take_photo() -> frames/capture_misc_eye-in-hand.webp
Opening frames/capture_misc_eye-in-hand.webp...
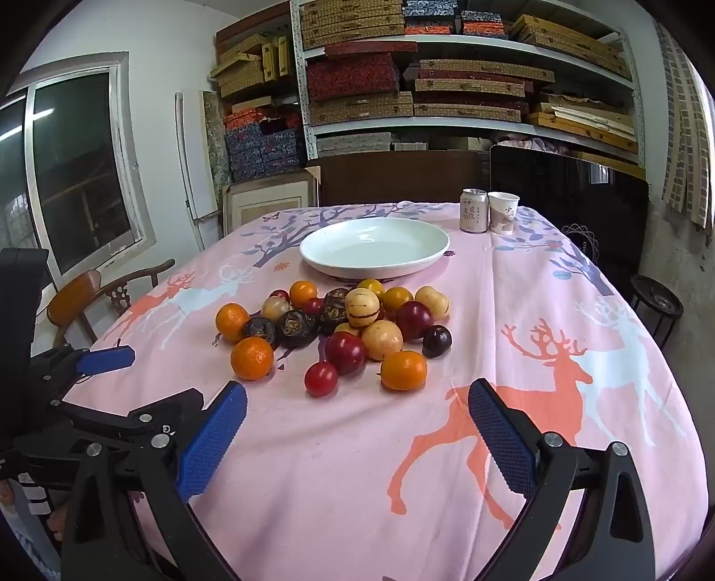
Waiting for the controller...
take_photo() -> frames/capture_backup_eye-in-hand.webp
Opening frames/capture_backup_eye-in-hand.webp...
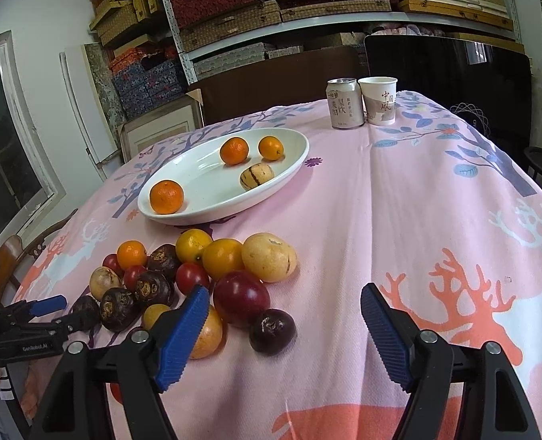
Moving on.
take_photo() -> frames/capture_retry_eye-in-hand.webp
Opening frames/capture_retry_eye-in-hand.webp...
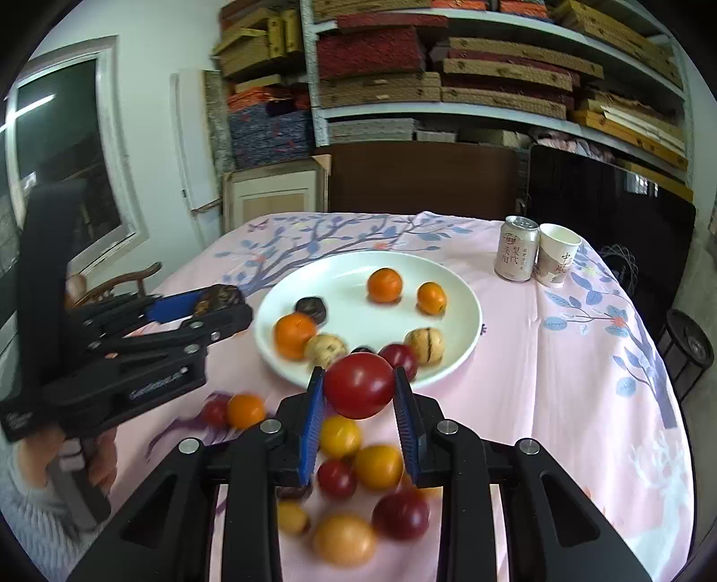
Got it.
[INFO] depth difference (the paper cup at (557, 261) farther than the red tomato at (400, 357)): 4 in
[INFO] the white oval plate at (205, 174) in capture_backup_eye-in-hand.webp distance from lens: 15 in
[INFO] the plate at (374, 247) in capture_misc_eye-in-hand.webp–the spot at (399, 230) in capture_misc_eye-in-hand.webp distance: 3 in
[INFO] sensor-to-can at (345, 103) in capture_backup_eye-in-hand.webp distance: 15 in
